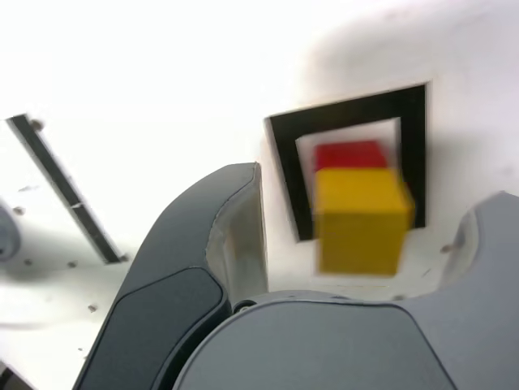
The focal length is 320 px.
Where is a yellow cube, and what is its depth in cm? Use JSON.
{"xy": [360, 220], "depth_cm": 14.5}
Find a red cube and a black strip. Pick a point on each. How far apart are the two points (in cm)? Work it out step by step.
Red cube: at (349, 155), depth ≈ 19.0 cm
Black strip: at (65, 189), depth ≈ 26.3 cm
Gap in the image plane ≈ 21.7 cm
Depth gap = 26.3 − 19.0 = 7.3 cm
Total distance = √(gap in the image plane² + depth gap²) = √(21.7² + 7.3²) = 22.9 cm
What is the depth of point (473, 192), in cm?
21.1
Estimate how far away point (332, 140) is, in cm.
20.7
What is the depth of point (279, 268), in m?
0.275
